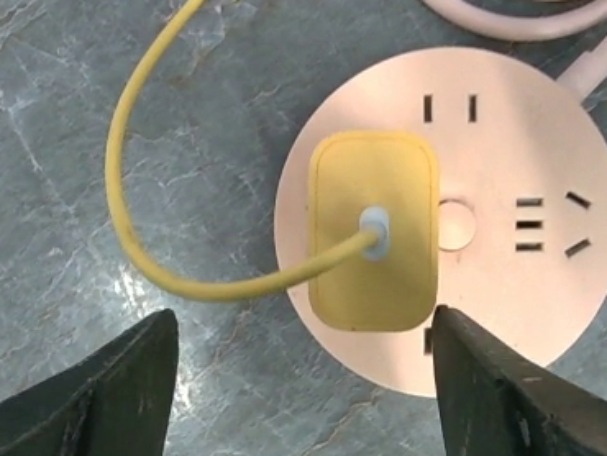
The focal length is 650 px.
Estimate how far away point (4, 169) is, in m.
0.207
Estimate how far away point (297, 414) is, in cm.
21.5
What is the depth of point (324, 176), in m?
0.134
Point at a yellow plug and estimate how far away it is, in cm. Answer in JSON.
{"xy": [373, 174], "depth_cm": 13.4}
